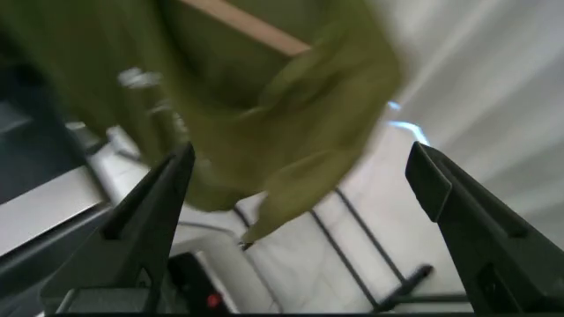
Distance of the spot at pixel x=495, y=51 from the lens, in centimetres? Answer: 92.7 cm.
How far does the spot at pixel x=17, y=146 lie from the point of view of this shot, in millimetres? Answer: 300 mm.
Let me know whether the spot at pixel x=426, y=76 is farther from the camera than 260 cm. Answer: No.
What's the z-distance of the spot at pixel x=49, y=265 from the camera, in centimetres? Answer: 27.5 cm.
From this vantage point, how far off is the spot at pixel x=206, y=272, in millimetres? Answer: 704 mm.
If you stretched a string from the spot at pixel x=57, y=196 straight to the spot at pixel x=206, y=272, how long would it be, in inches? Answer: 19.3 in.
